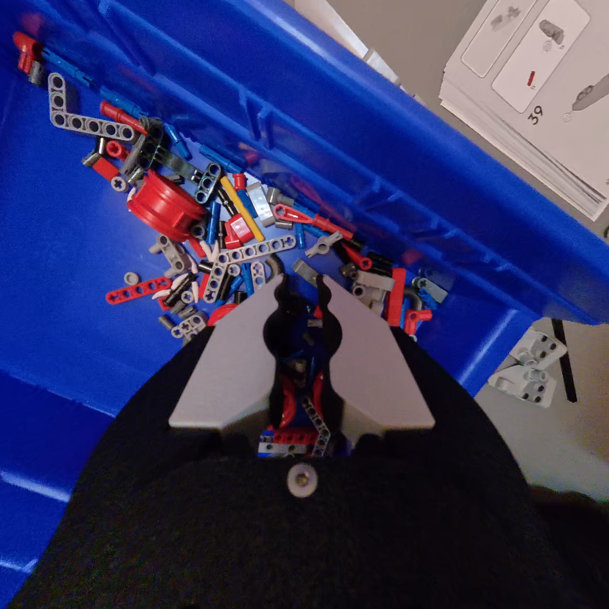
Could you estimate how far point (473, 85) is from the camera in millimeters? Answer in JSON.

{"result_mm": 141}

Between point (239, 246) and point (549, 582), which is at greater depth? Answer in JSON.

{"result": "point (239, 246)"}

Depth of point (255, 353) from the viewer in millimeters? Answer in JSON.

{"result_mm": 84}

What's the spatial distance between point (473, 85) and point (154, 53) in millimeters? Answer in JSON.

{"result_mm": 159}

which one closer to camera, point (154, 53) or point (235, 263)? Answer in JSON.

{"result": "point (154, 53)"}

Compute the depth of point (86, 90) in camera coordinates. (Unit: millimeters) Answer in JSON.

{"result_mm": 131}

